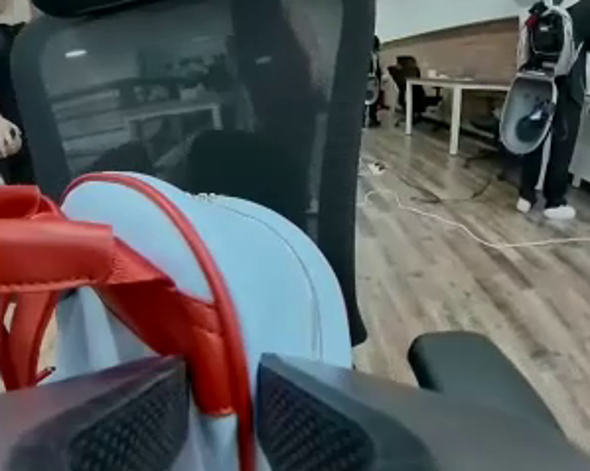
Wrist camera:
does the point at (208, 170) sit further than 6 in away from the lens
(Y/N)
Y
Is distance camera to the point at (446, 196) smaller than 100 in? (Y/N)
Y
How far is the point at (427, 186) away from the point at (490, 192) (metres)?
0.493 m
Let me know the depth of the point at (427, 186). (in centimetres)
233.6 cm
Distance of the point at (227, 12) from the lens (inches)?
11.6 in
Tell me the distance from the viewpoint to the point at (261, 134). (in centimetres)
33.9 cm
